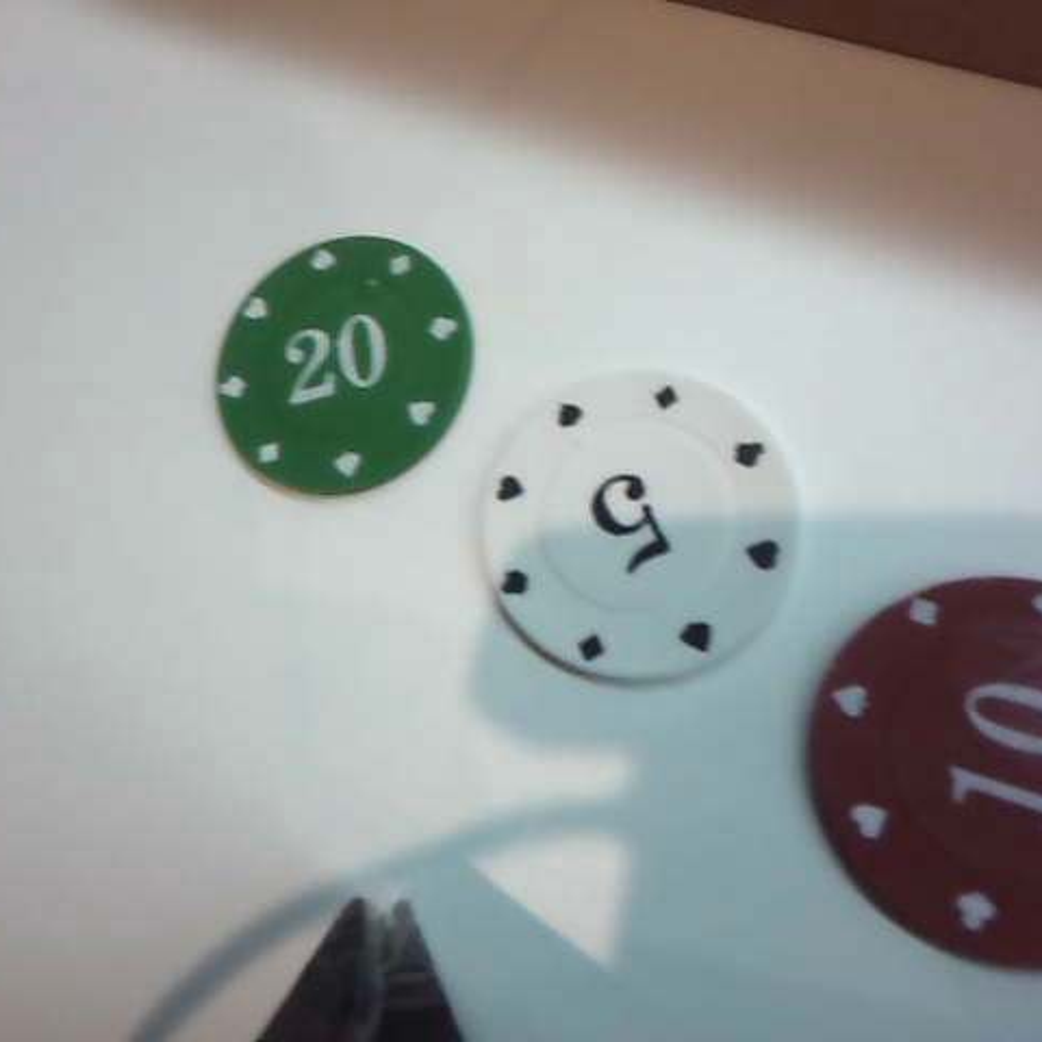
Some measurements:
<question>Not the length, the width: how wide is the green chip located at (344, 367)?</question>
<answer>approx. 3.8cm</answer>
